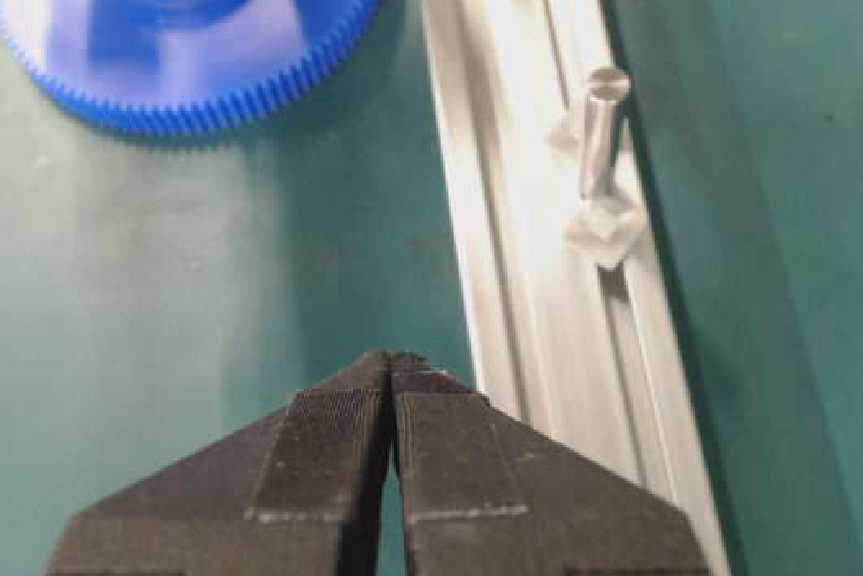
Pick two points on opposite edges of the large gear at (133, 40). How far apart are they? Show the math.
Physical size ≈ 13.5 cm
Edge pixels: (7, 40), (357, 40)
Apparent size = 357 - 7 = 350 px
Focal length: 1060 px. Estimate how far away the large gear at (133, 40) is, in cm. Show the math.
Depth = focal length · physical size / apparent size = 1060 · 13.5 / 350 = 40.9 cm
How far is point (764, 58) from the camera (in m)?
0.366
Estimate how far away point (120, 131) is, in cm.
38.3
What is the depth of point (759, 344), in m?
0.328
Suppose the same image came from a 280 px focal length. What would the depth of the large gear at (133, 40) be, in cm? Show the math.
Depth = focal length · physical size / apparent size = 280 · 13.5 / 350 = 10.8 cm
